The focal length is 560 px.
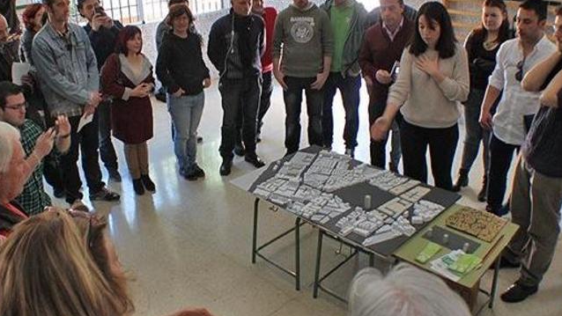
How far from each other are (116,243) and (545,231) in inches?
100

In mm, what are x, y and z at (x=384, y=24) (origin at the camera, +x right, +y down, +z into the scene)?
(735, -955, 3988)

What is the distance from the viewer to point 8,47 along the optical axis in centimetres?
391

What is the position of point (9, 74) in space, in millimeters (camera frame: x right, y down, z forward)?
(-1847, -569, 3684)

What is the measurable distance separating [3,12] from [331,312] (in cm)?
408

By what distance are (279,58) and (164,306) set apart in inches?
88.3

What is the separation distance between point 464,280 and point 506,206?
164cm

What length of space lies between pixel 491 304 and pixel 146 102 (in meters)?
2.68

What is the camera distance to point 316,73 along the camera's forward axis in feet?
14.5

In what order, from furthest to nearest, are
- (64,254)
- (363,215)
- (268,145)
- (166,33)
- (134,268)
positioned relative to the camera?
(268,145) → (166,33) → (134,268) → (363,215) → (64,254)

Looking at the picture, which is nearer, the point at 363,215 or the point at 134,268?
the point at 363,215

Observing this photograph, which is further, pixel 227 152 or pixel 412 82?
pixel 227 152

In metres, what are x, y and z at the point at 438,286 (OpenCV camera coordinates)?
(0.30, 0.24, 1.07)

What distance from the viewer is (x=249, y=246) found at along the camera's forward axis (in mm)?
3602

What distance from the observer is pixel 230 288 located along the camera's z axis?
3205mm

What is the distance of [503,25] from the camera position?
3839 mm

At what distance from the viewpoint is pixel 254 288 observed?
3208 mm

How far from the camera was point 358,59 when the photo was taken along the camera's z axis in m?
4.24

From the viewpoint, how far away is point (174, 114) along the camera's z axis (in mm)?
4282

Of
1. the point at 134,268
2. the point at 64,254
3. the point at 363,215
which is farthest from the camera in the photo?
the point at 134,268

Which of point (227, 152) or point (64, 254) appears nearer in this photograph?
point (64, 254)

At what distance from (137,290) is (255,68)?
2.05 meters

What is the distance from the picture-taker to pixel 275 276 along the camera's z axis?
10.9 ft
